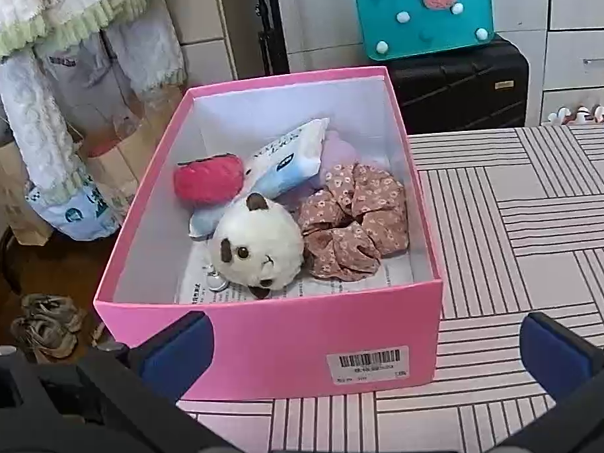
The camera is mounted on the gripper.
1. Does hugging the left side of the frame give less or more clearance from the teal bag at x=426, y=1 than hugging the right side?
more
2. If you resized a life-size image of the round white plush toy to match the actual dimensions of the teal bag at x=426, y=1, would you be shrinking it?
no
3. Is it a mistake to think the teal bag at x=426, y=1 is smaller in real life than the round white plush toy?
yes
